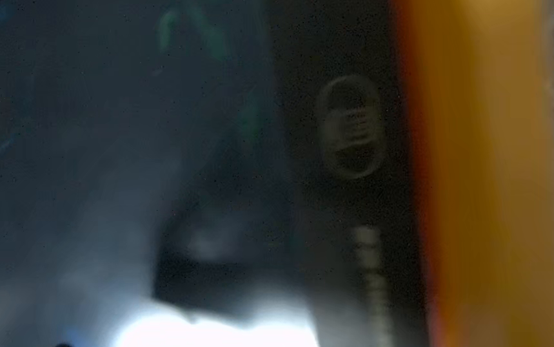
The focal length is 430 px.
Input: Where along the depth axis is point [7, 307], counting from the camera?
Output: ~13.0 centimeters
Input: Less than 20 centimeters between the lens and point [140, 113]? Reply YES or NO.
Output: YES
Input: Where along the depth axis is point [107, 282], counting from the camera?
Output: ~12.1 centimeters
Input: Which lies at the greater depth: point [297, 75] or point [98, 271]?
Output: point [98, 271]
Input: From this vantage point, how far off is point [111, 199]?
Output: ~11.8 centimeters
Input: Measure point [297, 75] to point [140, 113], straight line.
Output: ~4.2 centimeters
Input: Looking at this photo, what's the depth of point [239, 308]?
Output: ~11.4 centimeters
